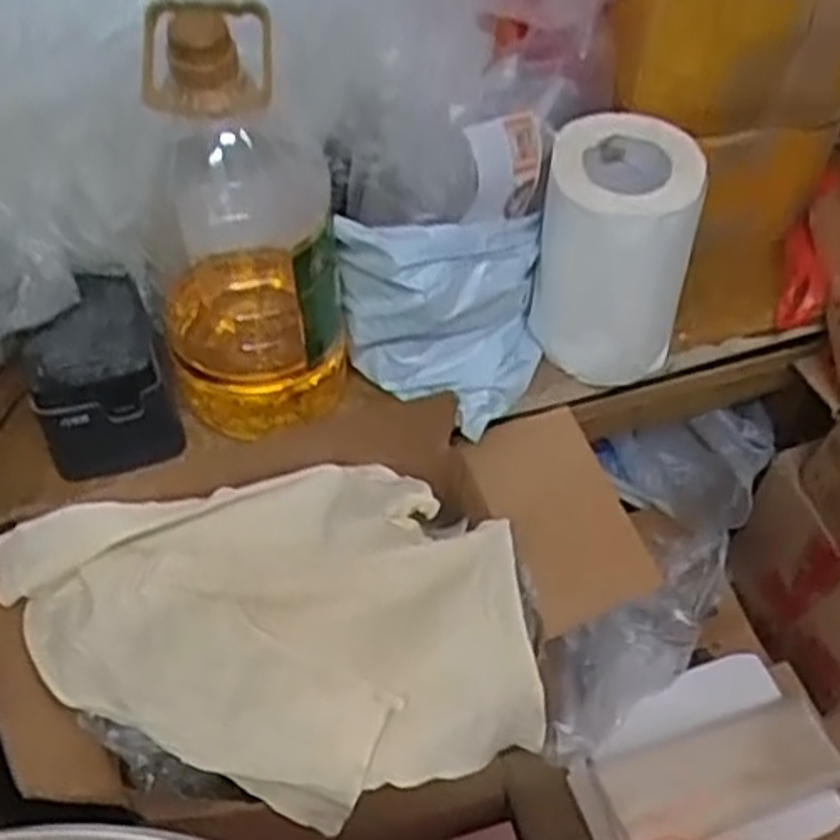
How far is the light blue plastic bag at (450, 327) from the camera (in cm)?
89.2
